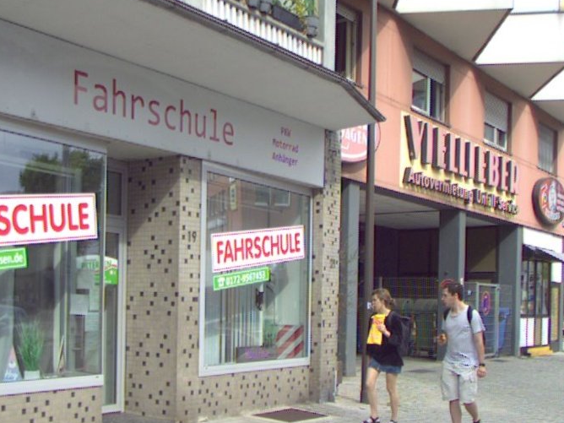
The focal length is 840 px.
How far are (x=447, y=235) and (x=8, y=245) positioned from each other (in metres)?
14.4

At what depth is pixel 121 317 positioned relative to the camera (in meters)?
9.56

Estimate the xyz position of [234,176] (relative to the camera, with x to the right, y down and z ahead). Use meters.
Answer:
(-0.66, -0.45, 11.43)

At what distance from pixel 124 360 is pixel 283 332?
3.11 meters

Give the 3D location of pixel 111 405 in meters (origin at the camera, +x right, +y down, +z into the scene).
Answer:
(-1.95, 2.14, 9.34)

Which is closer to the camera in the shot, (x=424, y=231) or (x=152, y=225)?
(x=152, y=225)

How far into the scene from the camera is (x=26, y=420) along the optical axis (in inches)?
290

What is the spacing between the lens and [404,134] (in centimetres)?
1781

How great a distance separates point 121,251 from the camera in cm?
964

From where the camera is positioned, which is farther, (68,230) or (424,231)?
(424,231)

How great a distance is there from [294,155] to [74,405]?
15.9 ft

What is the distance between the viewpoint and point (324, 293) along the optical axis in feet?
39.6

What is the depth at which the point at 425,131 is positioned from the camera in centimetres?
1837

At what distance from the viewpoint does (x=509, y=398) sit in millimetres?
13927

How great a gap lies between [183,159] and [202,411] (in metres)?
2.78

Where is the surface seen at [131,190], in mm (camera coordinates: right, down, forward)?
(-1769, -251, 9787)

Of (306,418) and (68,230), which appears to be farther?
(306,418)

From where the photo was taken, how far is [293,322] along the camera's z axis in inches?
477

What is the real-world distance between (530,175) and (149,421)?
1825cm

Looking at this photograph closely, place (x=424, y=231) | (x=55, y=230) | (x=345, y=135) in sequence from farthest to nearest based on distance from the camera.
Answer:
(x=424, y=231) → (x=345, y=135) → (x=55, y=230)

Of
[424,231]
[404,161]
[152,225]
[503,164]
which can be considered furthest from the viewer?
[424,231]

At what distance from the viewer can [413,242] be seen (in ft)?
86.1

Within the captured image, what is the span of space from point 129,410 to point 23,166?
2.99 m
